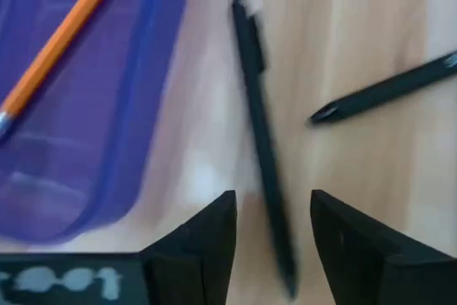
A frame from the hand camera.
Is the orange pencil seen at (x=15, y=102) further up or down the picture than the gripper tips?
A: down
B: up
B: up
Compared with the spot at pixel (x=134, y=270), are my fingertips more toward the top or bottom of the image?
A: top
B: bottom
A: top
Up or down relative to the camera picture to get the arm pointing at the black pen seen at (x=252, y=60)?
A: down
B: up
B: up
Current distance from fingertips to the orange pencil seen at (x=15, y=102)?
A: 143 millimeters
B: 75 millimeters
A: 143 millimeters
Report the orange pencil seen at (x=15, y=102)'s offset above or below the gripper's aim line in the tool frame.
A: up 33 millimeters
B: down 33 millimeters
A: up 33 millimeters
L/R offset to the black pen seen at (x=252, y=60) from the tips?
Left 10 millimeters
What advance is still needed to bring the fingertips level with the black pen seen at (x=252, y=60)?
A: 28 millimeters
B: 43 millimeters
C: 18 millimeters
B: 43 millimeters
